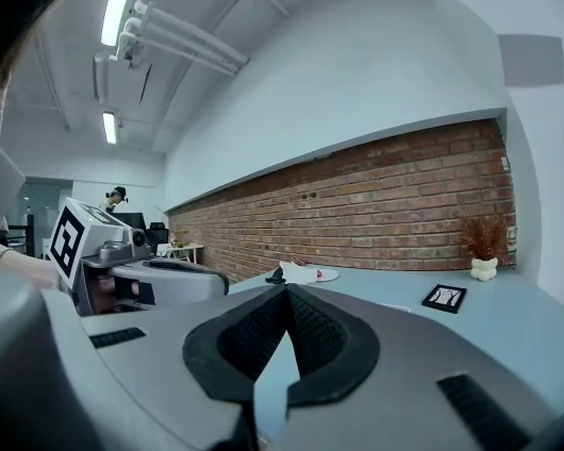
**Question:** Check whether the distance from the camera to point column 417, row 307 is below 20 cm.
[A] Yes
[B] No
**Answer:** B

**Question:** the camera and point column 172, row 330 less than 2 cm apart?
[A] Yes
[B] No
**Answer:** B

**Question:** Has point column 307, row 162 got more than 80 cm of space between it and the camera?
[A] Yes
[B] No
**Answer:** A

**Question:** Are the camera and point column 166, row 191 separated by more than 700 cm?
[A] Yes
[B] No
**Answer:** B

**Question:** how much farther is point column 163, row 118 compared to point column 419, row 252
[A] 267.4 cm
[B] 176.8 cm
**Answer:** B

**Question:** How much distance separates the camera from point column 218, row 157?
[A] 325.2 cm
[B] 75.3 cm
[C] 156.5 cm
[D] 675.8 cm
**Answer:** C

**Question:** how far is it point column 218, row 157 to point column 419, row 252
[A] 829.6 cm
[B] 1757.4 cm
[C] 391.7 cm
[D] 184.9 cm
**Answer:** D

